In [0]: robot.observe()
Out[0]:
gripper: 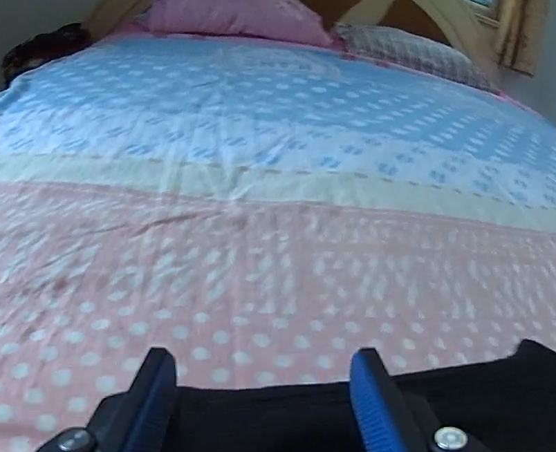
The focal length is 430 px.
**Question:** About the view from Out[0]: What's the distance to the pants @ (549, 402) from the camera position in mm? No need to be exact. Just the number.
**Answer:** 208

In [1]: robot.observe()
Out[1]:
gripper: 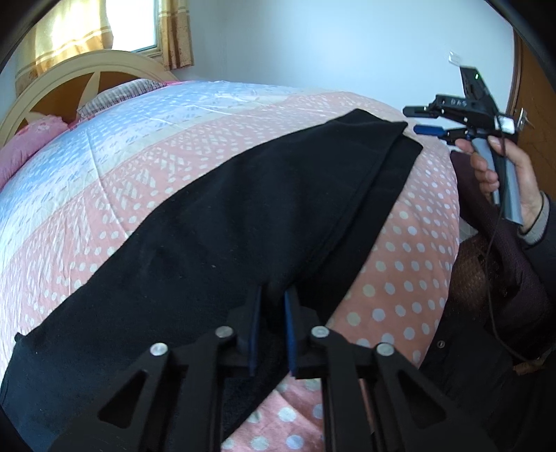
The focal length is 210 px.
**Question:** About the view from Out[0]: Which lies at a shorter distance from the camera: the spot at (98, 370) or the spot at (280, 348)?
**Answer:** spot at (98, 370)

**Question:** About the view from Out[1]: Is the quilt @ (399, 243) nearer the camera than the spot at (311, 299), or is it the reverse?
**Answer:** spot at (311, 299)

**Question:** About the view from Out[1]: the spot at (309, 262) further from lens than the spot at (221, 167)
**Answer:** no

